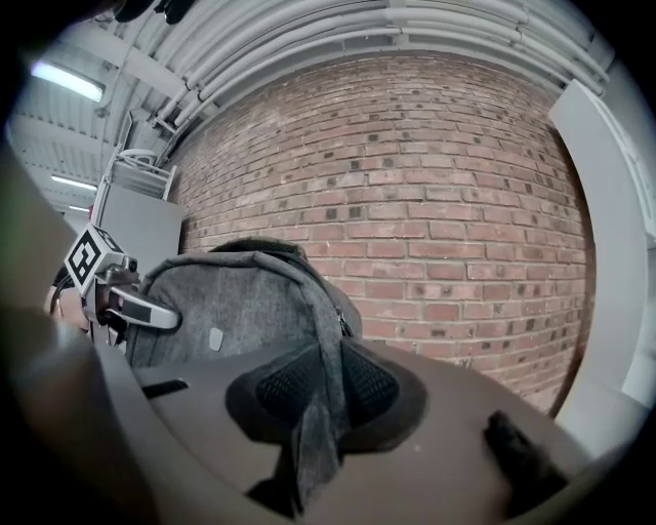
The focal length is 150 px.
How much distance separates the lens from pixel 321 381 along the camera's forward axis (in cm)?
9.7

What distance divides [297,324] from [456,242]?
1.580 feet

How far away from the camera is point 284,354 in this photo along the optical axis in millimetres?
78

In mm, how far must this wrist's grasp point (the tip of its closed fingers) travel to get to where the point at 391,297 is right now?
375

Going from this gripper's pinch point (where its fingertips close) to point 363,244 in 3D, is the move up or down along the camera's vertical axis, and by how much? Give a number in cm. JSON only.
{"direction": "up", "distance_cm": 10.5}

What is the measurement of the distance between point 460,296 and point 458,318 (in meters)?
0.064

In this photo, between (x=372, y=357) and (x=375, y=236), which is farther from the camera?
(x=375, y=236)

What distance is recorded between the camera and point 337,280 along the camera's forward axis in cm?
48.3

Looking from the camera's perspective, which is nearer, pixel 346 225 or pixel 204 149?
pixel 346 225

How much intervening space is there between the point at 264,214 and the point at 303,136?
0.386 m

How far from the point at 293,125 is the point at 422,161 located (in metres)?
0.604

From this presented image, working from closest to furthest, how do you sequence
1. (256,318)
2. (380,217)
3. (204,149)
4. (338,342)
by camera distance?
(338,342)
(256,318)
(380,217)
(204,149)

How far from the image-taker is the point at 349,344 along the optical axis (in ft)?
0.316

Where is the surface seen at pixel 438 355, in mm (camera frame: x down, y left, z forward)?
(282, -322, 370)

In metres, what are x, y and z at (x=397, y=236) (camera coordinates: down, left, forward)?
(-0.075, -0.195, 0.433)

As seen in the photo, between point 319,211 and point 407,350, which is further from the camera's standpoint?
point 319,211

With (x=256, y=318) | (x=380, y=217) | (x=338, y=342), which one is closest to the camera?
(x=338, y=342)

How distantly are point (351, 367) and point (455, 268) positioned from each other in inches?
17.80

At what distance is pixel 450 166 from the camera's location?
385 millimetres

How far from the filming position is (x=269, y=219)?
585mm

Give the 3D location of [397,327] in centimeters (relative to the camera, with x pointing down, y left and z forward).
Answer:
(19.5, -19.5, 41.7)

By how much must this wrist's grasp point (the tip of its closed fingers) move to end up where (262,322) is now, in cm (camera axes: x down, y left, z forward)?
(0.2, 5.5, 2.3)

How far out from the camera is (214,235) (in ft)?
2.315

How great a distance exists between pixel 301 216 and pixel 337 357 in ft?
1.659

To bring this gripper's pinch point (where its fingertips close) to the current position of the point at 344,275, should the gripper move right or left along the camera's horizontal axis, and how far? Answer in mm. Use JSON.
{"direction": "right", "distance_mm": 50}

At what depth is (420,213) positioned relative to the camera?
415 mm

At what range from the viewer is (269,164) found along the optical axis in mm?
613
